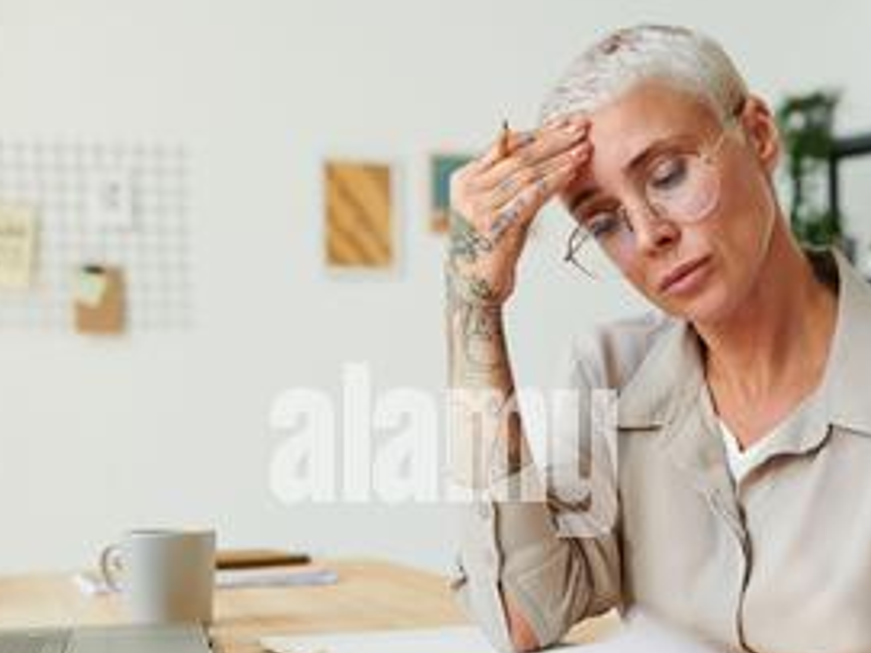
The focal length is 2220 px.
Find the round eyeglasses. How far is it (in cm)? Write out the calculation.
Location: (663, 197)
Edges: (573, 265), (734, 120)
Apparent size = sqrt((734 - 573)^2 + (265 - 120)^2) = 217 px
True size ≈ 15.2 cm
Distance = focal length * true size / apparent size = 2220 * 15.2 / 217 = 155.5 cm
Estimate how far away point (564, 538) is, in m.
1.615
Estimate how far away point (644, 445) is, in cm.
164.1
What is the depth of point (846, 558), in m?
1.523
